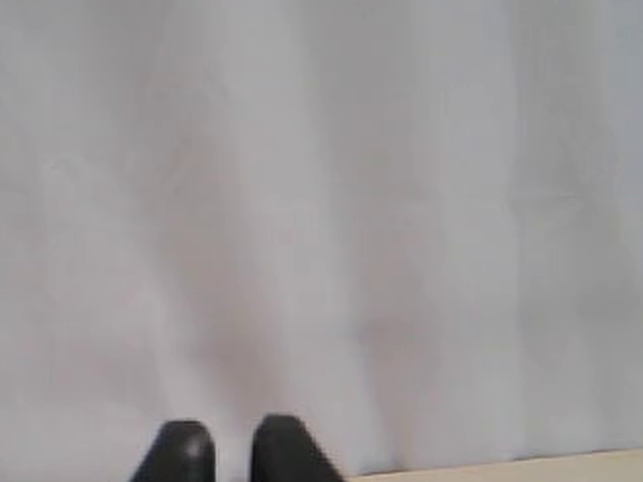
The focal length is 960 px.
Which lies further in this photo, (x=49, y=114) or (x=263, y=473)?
(x=49, y=114)

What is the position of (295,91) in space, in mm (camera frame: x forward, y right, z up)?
(651, -18, 100)

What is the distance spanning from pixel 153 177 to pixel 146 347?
124mm

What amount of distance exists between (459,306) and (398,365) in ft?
0.197

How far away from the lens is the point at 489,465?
2.354 feet

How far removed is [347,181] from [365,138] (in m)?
0.031

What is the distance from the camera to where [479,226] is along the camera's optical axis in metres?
0.686

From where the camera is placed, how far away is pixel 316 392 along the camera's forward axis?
27.71 inches

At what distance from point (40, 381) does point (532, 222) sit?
0.364 meters

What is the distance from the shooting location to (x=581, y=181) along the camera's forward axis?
686 millimetres

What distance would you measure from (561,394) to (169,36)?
0.376 metres

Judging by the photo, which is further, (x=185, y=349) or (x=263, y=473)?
(x=185, y=349)

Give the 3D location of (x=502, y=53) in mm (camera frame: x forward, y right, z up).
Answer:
(659, 117, 122)

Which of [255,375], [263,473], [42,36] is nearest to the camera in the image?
[263,473]

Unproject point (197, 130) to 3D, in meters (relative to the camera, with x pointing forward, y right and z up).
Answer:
(0.650, -0.084, 0.075)

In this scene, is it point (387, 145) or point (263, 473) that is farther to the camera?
point (387, 145)

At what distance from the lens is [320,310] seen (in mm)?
689

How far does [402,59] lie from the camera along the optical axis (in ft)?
2.144

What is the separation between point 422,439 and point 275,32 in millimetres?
312

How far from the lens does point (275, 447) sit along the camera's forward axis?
106 mm

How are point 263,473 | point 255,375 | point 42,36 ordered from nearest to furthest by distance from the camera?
point 263,473, point 42,36, point 255,375

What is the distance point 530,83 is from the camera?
666 mm

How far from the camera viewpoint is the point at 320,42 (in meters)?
0.645
